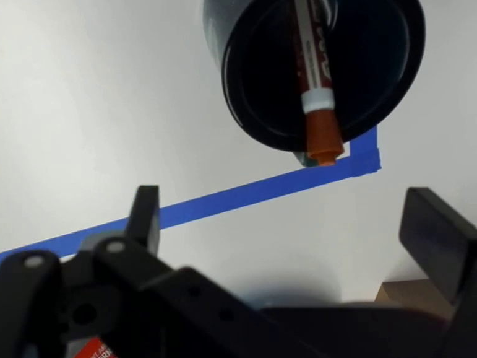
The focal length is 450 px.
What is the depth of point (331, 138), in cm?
23.0
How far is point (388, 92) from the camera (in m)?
0.237
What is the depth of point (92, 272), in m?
0.112
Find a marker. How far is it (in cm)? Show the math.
Location: (317, 68)
Opposite edges: (299, 78), (329, 75)
Apparent span = √((329 − 299)² + (78 − 75)²) = 30 px
True span ≈ 1.6 cm
Depth = focal length × true span ÷ apparent span = 450 × 1.6 ÷ 30 = 24.0 cm
